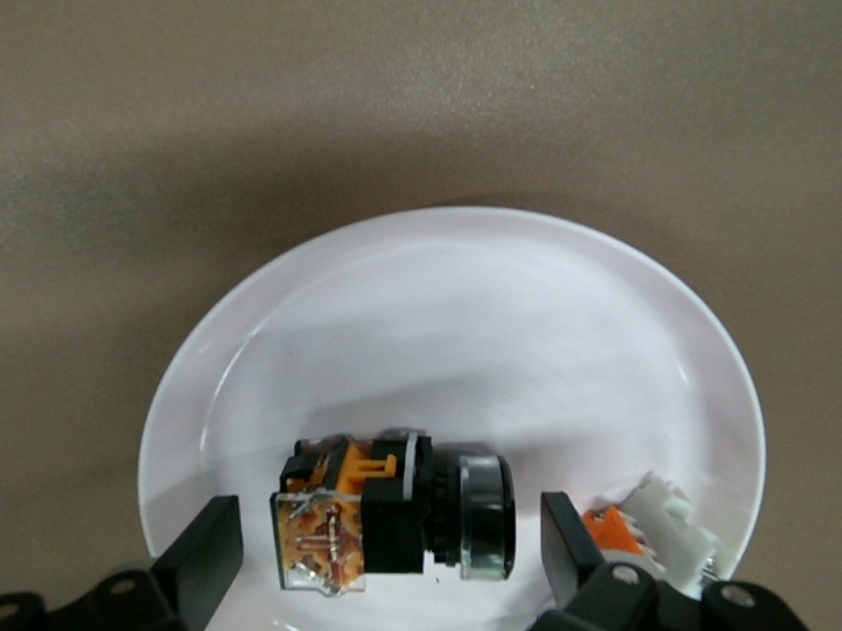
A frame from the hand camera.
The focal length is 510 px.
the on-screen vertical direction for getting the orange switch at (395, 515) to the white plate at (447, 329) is up
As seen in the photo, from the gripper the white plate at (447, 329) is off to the right.
